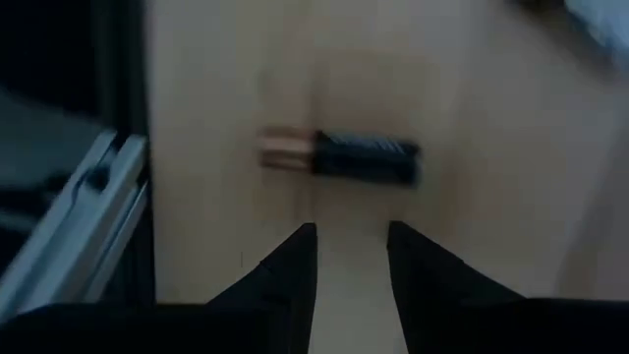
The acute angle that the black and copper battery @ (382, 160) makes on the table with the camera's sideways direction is 4°.
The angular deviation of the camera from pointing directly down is 18°.
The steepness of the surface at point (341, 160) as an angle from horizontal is 7°.
